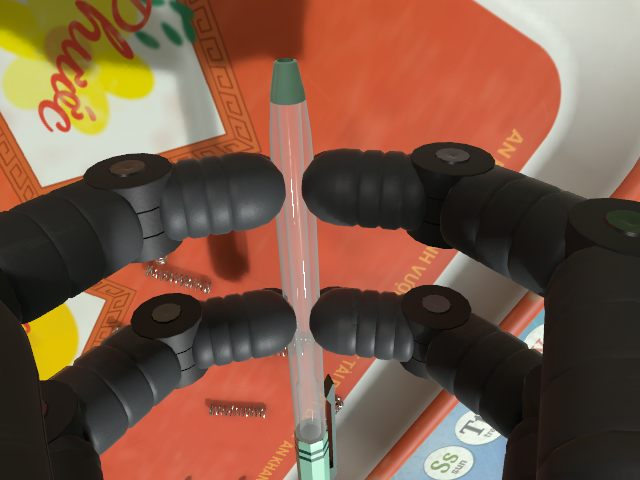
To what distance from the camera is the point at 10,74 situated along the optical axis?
161 millimetres

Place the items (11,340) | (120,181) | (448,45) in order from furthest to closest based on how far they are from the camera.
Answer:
1. (448,45)
2. (120,181)
3. (11,340)

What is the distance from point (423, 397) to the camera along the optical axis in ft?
0.695

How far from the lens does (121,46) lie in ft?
0.521

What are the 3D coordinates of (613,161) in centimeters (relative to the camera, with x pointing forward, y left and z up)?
(17.0, -9.4, 2.5)

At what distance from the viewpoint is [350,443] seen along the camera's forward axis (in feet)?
0.767

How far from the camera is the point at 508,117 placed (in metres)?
0.176

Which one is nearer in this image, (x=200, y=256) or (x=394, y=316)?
(x=394, y=316)

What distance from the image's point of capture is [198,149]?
0.175 metres

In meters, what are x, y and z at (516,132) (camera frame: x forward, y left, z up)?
(0.179, -0.066, 0.036)

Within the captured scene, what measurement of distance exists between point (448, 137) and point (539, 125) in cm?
3.1

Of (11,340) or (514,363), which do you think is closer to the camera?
(11,340)

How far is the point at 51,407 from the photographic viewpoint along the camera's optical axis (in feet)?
0.320

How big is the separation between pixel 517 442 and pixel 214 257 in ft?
0.421

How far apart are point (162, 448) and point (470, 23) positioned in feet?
0.703

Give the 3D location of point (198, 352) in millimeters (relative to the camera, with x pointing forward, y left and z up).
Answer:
(119, 27, -25)

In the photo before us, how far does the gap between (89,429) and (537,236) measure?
88mm

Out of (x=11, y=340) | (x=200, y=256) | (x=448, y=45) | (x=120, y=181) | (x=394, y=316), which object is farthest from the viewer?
(x=200, y=256)

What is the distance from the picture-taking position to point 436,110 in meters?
0.174

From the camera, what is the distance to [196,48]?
0.160 metres

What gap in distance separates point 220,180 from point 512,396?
0.229 ft

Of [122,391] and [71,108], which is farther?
[71,108]

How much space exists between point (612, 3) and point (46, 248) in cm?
15.6
